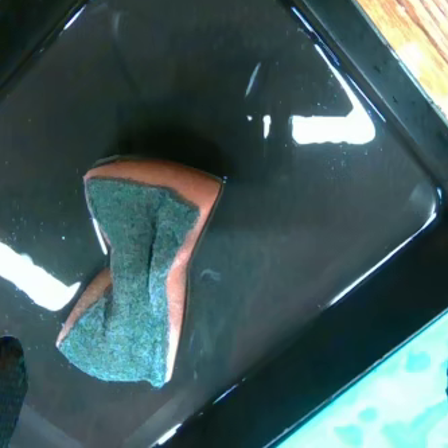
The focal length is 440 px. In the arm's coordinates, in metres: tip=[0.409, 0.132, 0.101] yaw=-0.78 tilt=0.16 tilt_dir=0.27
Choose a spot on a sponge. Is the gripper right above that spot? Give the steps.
Sponge: at (151, 197)
Where the gripper would land: (217, 210)
Error right in the picture ≈ -0.025 m
Error up in the picture ≈ 0.015 m
Picture right, in the arm's axes = (cos(yaw), sin(yaw)) = (cos(-0.78), sin(-0.78)) = (0.711, -0.703)
Picture up, in the arm's axes = (-sin(yaw), cos(yaw)) = (0.703, 0.711)
Move = error right × picture right + error up × picture up = -0.025 × (0.711, -0.703) + 0.015 × (0.703, 0.711) = (-0.007, 0.028) m
New position = tip + move = (0.409, 0.132) + (-0.007, 0.028) = (0.402, 0.160) m
Distance to move = √((-0.007)² + 0.028²) = 0.029 m
Lined up (within 0.02 m)? 0.029 ≥ 0.02, so no
